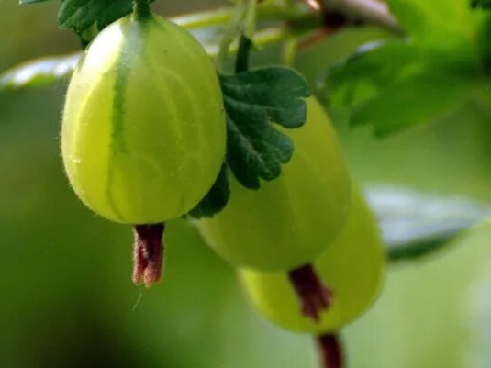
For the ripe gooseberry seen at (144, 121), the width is 15 mm.
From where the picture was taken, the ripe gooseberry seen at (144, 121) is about 156 mm away.
